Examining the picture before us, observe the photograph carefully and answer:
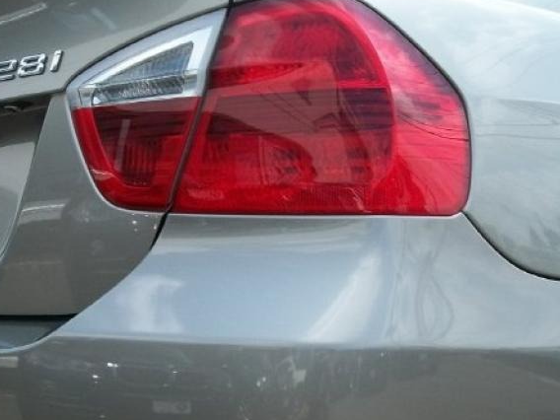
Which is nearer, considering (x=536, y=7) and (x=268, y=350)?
(x=268, y=350)

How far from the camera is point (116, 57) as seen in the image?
146 centimetres

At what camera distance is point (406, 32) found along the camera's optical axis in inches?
54.2

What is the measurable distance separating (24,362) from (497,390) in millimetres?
643

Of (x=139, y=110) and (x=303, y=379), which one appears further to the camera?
(x=139, y=110)

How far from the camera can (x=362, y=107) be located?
1343 mm

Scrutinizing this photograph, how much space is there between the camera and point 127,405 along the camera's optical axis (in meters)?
1.29

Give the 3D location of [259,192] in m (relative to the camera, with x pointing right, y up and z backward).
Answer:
(-0.03, 0.02, -1.35)

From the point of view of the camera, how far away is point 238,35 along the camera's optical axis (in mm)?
1397

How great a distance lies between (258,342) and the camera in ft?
4.05

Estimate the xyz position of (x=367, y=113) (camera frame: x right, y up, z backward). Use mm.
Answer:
(115, 127, -1341)

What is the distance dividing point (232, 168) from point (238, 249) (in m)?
0.12

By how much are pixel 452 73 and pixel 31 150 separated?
0.65m

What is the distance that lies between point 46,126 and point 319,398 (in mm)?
617

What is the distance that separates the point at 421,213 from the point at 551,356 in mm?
260

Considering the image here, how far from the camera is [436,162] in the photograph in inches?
52.5

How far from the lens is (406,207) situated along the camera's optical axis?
130 cm

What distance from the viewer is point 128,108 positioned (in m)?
1.44

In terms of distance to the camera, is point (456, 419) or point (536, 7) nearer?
point (456, 419)

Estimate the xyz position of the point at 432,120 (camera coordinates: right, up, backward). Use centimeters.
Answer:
(20, 12, -135)

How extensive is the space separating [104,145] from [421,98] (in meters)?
0.46
